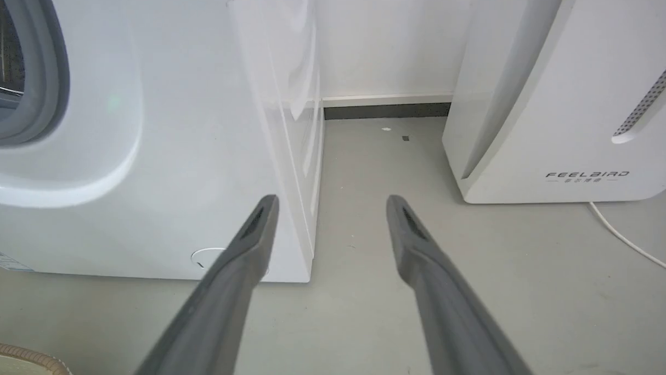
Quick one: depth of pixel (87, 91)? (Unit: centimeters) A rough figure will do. 22 cm
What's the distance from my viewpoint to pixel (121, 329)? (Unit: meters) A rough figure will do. 0.43 m
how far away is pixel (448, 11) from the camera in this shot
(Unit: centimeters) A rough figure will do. 60 cm
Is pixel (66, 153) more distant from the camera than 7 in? yes
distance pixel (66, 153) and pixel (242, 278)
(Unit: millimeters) 330 mm
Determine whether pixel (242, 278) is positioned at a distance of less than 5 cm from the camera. no
